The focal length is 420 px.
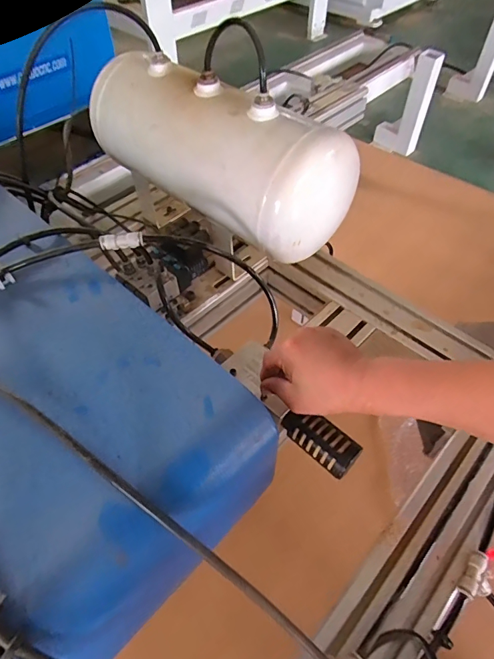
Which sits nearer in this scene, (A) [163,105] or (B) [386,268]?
(A) [163,105]

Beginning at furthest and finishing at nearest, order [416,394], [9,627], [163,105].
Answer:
[163,105], [416,394], [9,627]

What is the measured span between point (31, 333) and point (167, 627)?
0.36m

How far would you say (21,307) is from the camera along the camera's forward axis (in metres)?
0.40

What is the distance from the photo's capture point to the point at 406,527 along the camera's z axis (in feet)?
1.37

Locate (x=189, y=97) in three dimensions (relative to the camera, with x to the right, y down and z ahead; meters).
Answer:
(-0.073, -0.295, 0.537)

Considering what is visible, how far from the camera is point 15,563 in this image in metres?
0.27

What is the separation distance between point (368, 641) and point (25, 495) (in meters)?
0.29

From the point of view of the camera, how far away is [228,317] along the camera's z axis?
2.109 ft

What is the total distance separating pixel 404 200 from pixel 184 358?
93.6cm

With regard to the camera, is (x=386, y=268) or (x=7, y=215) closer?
(x=7, y=215)

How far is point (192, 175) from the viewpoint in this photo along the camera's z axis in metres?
0.53

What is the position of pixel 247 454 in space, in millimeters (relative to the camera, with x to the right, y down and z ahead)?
(0, 99, 335)

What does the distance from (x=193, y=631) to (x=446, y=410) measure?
0.39 m

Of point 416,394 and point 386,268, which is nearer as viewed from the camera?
point 416,394

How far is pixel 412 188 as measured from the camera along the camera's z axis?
1102 mm

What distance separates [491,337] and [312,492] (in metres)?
0.34

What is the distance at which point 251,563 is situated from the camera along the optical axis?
58.9 cm

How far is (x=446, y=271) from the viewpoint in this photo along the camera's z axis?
108.1cm

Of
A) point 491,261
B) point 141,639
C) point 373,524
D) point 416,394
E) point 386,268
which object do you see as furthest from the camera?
point 386,268

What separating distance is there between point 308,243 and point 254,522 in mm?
406

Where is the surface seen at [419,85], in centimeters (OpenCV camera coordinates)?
(90.3, -127.7, 221.1)

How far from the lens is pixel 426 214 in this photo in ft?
3.53
